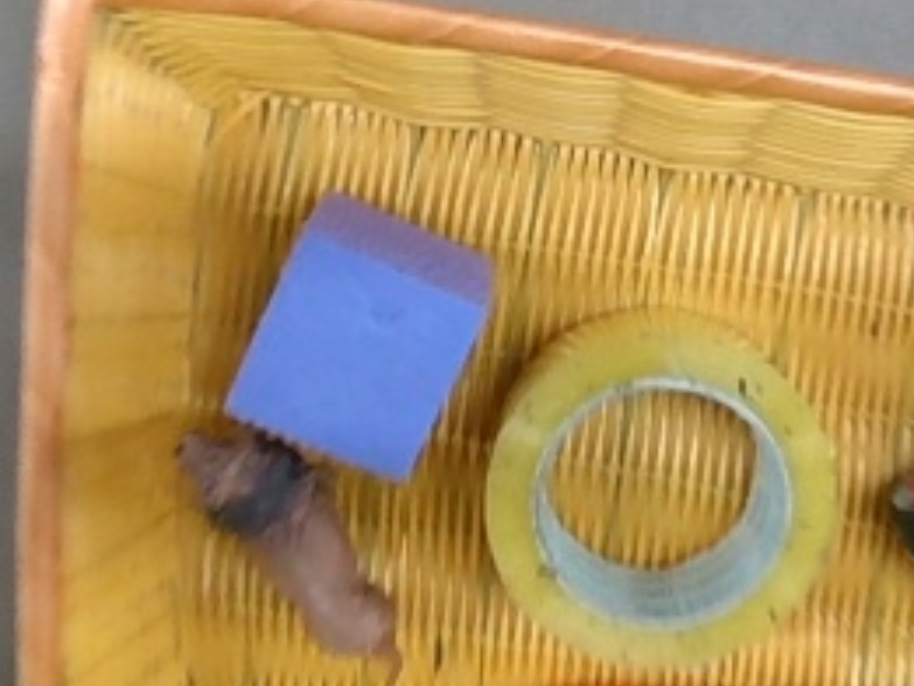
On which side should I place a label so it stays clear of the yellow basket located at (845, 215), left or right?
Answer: left
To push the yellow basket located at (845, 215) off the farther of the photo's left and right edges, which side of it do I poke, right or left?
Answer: right
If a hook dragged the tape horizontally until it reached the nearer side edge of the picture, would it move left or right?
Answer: right
